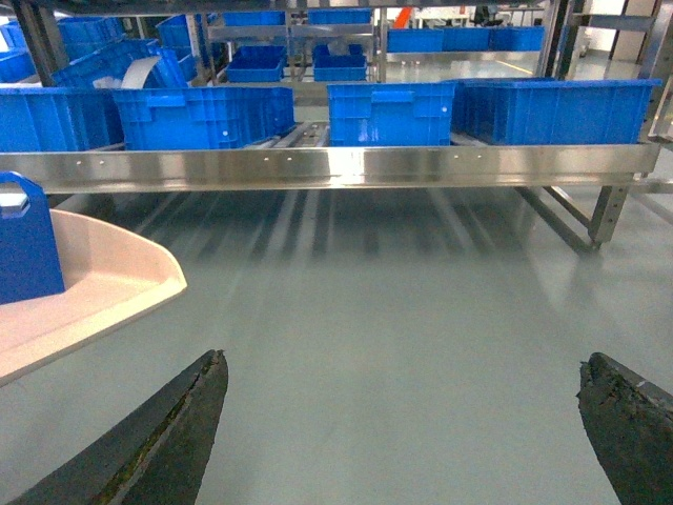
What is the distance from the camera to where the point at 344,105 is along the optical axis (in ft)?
3.349

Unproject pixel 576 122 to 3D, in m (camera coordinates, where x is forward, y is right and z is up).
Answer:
(1.022, 0.568, 0.339)

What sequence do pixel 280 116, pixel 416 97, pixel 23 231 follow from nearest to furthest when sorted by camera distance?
1. pixel 23 231
2. pixel 416 97
3. pixel 280 116

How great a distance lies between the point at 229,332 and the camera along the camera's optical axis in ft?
3.331

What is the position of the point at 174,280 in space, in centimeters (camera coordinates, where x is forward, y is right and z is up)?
(30.6, -12.5, -1.4)

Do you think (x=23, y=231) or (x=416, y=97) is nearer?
(x=23, y=231)

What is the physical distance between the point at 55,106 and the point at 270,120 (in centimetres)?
61.6

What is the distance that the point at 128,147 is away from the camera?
1118 mm

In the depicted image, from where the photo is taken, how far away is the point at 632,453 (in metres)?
0.081

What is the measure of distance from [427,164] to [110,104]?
87.5 cm

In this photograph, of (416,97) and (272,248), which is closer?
(416,97)

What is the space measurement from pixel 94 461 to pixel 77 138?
1210 millimetres

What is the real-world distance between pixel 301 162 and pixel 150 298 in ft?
2.636

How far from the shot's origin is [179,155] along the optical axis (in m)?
1.036

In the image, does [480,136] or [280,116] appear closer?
[480,136]

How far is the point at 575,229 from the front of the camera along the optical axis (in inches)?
56.14

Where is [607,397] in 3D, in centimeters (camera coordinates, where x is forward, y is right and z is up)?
(8.7, 5.5, -2.9)

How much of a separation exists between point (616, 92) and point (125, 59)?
1.495 m

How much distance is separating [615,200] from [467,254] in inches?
17.56

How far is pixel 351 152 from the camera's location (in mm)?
1032

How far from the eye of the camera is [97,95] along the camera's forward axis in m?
1.083

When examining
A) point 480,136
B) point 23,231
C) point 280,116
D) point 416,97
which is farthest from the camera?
point 280,116

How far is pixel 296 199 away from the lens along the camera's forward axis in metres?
1.710
